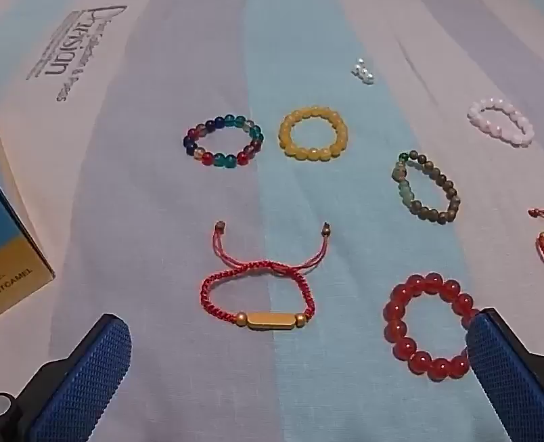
For this image, determine the depth of the spot at 387,191. Report lengths in centimetres. Digits only.
31.9
Using depth, how far is the spot at 372,422 from the spot at 336,311? Report lengths in centimetres. Digits only.
7.6
Find the depth of the spot at 469,158. Report lengths in centimetres. Digits only.
34.7
Of the two, the spot at 449,214 and the spot at 336,311, which one is farther back?
spot at 449,214
What's the camera's distance to the spot at 480,21? Report lengths in centimetres. Digits only.
56.3
Depth of the spot at 312,42 from the viewer? Report lengths in centimetres. Digits only.
46.7
Camera-to-spot at 372,422 range? Report lengths in centimetres. Digits only.
22.1
